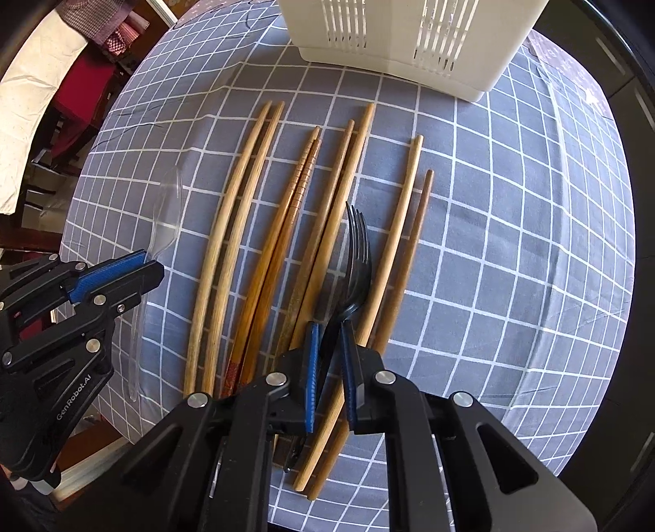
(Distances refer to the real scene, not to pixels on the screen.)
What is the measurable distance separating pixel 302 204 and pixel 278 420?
0.345ft

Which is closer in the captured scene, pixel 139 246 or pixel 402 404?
pixel 402 404

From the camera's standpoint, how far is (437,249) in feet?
0.404

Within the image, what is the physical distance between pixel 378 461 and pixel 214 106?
0.268m

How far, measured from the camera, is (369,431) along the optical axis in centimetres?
6.7

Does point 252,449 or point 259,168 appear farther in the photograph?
point 259,168

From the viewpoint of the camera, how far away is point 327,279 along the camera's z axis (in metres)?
0.130

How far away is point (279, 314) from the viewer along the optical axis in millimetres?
133

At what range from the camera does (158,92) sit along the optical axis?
15.4cm

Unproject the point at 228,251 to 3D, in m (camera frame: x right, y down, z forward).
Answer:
(-0.055, -0.011, 0.135)

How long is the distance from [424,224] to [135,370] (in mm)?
229

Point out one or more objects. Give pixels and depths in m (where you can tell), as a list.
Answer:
- chopsticks (229, 245): 0.135 m
- basket (401, 36)
- black plastic fork (358, 253): 0.126 m

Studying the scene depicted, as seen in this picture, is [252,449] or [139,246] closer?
[252,449]

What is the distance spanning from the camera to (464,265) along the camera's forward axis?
12.1 cm

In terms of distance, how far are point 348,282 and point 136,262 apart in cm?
13.0

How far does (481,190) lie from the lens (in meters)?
0.120

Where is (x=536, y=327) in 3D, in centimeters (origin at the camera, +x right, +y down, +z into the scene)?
(13.1, 3.6, 11.3)

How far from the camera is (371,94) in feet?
0.424
